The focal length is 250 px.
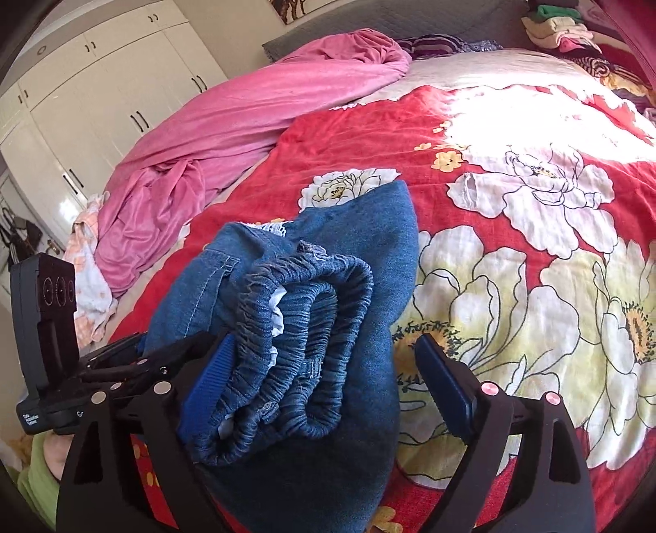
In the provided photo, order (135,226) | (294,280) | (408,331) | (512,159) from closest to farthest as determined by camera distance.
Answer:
(294,280), (408,331), (512,159), (135,226)

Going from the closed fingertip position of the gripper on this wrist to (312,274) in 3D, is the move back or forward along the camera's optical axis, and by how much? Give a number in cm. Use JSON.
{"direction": "back", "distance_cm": 2.2}

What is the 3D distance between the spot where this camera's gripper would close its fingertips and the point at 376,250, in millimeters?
54

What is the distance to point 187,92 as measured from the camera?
1.759 metres

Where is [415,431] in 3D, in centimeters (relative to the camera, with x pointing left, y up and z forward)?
(-4.0, -7.3, 9.1)

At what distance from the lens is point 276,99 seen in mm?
526

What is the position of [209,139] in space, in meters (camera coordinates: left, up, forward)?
(0.286, 0.317, 0.512)

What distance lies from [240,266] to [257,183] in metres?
0.297

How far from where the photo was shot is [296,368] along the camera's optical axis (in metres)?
0.096

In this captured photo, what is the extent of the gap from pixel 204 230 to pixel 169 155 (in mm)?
362

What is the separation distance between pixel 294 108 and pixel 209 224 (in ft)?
1.383

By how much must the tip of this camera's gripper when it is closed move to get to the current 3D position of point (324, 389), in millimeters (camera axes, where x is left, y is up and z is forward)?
(2, -15, -32)

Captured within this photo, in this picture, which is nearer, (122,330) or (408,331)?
(408,331)

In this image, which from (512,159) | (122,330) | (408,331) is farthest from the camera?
(122,330)

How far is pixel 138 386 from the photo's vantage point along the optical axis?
0.270 ft

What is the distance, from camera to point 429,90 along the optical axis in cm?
36.0

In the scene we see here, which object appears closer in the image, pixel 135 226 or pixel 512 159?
pixel 512 159

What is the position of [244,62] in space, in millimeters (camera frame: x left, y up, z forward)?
(857, 2149, 1866)

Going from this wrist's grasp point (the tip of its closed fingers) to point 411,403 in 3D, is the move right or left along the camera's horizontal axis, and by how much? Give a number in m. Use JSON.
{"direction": "right", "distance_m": 0.040}

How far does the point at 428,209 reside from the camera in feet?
0.570

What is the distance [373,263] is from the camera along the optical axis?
0.430 ft

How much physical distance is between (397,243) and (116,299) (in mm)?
652

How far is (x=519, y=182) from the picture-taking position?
0.485 feet

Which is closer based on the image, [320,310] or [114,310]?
[320,310]

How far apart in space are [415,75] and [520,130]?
72.7 cm

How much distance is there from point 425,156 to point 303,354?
0.714 ft

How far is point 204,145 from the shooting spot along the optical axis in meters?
0.512
